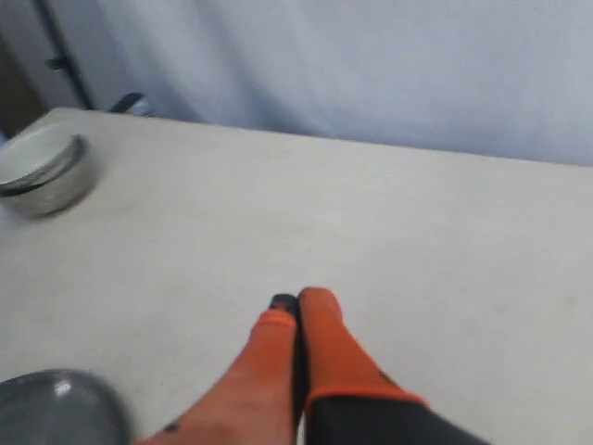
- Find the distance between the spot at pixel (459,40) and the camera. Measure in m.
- Roughly 0.439 m.
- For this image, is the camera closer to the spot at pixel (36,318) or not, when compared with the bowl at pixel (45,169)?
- Yes.
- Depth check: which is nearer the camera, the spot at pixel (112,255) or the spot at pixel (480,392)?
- The spot at pixel (480,392).
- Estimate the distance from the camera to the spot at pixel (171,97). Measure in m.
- Roughly 0.793 m.
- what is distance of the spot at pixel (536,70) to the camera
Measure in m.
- Roughly 0.420 m.
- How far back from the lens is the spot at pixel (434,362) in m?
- Roughly 0.366 m.
